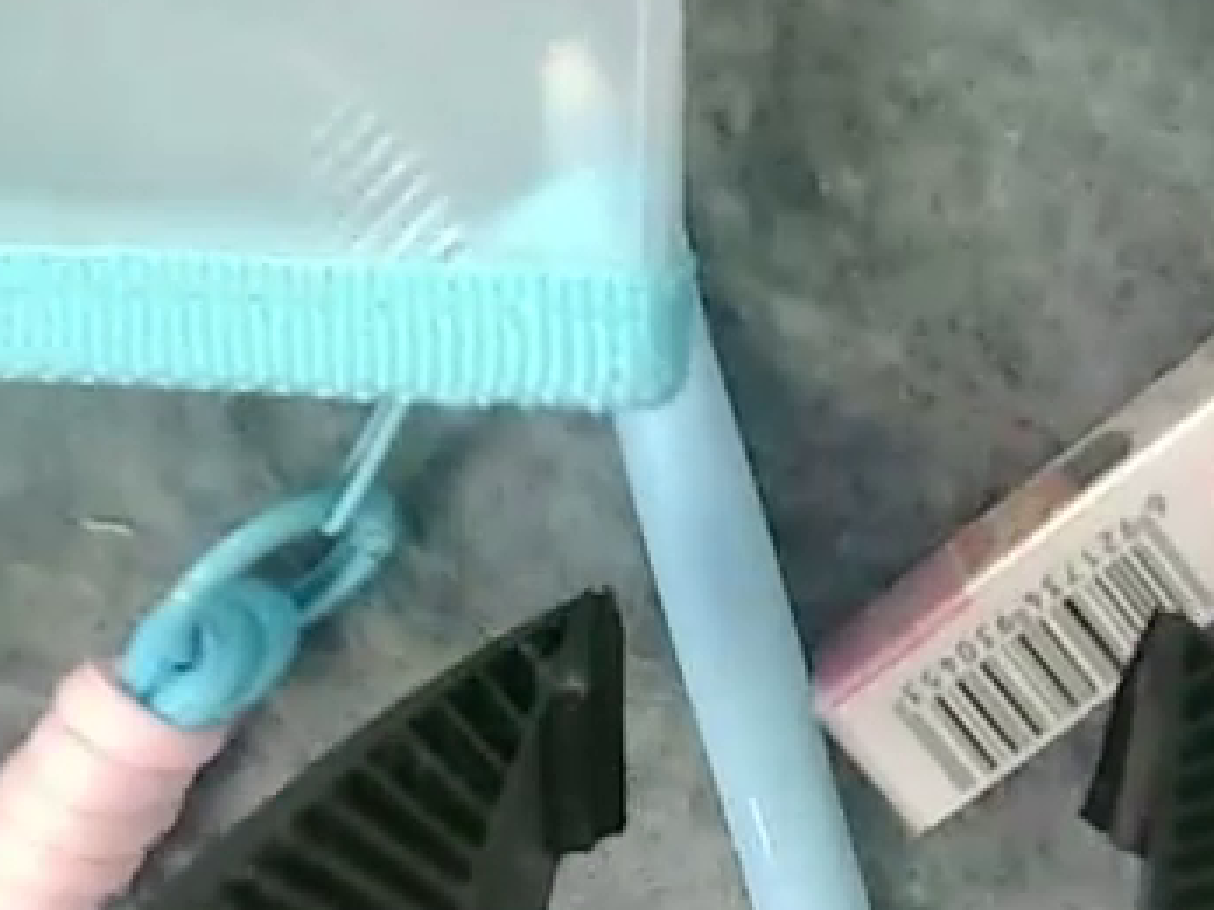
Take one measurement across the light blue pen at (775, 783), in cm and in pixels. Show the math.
Physical size ≈ 1.1 cm
Edge pixels: (718, 800), (829, 769)
Size in the image = √((829 − 718)² + (800 − 769)²) = 115 px
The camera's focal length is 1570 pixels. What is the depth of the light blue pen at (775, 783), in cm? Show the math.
Distance from the camera = focal length × physical size / size in the image = 1570 × 1.1 / 115 = 15.0 cm
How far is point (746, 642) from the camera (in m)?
0.146
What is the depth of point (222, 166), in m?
0.146
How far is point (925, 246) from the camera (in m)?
0.147
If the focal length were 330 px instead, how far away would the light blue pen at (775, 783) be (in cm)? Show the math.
Distance from the camera = focal length × physical size / size in the image = 330 × 1.1 / 115 = 3.2 cm
